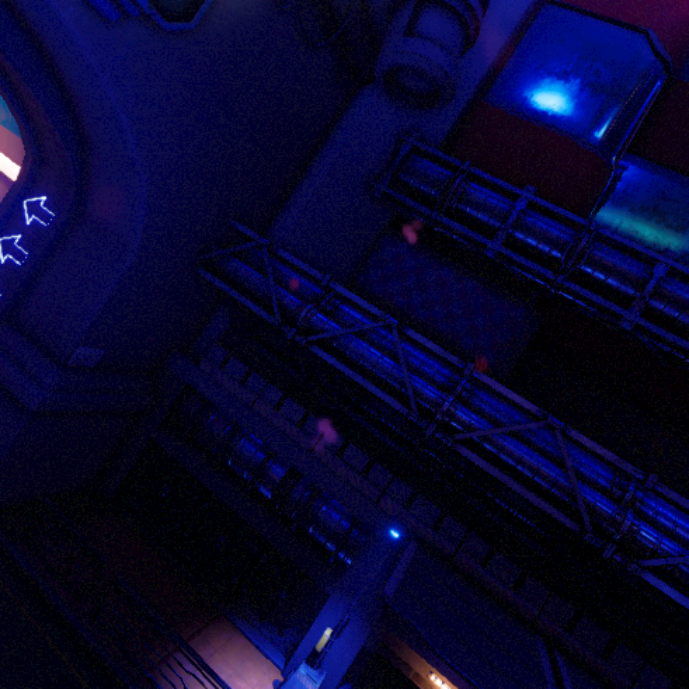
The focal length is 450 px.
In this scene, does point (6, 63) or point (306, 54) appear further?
point (306, 54)

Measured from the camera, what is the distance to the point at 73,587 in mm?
12843

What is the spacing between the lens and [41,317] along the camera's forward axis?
44.5 feet

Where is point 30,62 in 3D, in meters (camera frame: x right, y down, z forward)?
(-7.28, -6.61, 10.62)

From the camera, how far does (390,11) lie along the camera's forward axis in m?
13.4

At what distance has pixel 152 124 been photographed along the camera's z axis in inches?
434

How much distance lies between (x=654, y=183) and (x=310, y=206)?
19887 millimetres

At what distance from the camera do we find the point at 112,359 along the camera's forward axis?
14551 mm

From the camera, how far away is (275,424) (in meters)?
15.1

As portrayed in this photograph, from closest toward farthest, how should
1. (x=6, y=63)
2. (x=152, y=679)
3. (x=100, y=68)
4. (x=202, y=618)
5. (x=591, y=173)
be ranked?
1. (x=100, y=68)
2. (x=6, y=63)
3. (x=152, y=679)
4. (x=202, y=618)
5. (x=591, y=173)

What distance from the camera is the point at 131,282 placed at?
1336 centimetres

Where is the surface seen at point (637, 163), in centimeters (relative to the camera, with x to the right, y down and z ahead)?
(1655, -1023, 2361)

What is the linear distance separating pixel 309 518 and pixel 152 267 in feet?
29.8

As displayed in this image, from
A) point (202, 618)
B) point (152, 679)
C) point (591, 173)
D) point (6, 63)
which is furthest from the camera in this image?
point (591, 173)

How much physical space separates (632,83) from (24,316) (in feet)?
77.1

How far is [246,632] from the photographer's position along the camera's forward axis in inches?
575

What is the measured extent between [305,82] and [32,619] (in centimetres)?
1650

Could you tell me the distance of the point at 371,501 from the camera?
13.8 metres

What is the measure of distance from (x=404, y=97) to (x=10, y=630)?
58.2 feet

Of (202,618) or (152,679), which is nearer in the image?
(152,679)

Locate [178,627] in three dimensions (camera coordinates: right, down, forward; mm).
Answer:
(-4592, 7915, 13513)

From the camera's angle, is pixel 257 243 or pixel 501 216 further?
pixel 501 216

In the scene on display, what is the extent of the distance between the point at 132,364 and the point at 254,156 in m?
7.89
